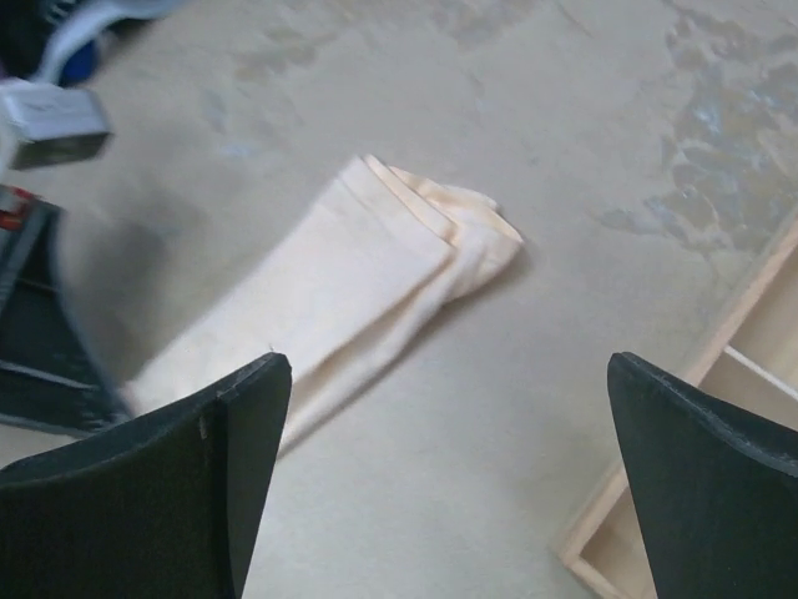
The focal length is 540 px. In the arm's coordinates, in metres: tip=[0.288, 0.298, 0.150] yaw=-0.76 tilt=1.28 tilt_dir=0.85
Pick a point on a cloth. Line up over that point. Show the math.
Cloth: at (402, 240)
Going straight down, the gripper lands at: (480, 438)
Gap right in the image ≈ -0.042 m
Gap up in the image ≈ 0.109 m
Image right, in the arm's axes = (cos(yaw), sin(yaw)) = (cos(-0.76), sin(-0.76)) = (0.725, -0.689)
Image up, in the arm's axes = (-sin(yaw), cos(yaw)) = (0.689, 0.725)
Move = gap right × image right + gap up × image up = -0.042 × (0.725, -0.689) + 0.109 × (0.689, 0.725) = (0.045, 0.108) m
Goal = tip + move = (0.288, 0.298) + (0.045, 0.108) = (0.333, 0.406) m
Length of the move = √(0.045² + 0.108²) = 0.117 m
Lined up to begin with (within 0.02 m)? 0.117 ≥ 0.02, so no
